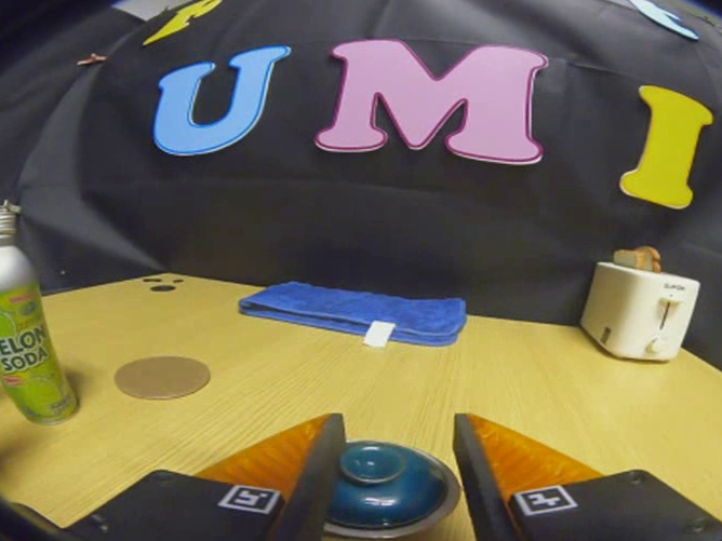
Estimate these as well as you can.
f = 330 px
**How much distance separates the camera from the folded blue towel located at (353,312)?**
about 49.0 cm

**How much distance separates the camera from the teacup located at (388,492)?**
about 10.6 cm

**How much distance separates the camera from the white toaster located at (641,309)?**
about 32.0 cm

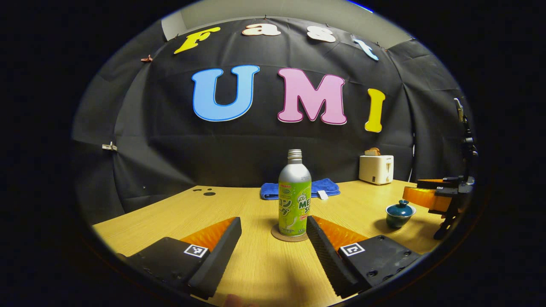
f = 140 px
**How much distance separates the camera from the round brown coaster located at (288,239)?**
about 20.6 cm

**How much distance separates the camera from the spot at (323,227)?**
about 11.0 cm

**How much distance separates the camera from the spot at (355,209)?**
about 31.4 cm

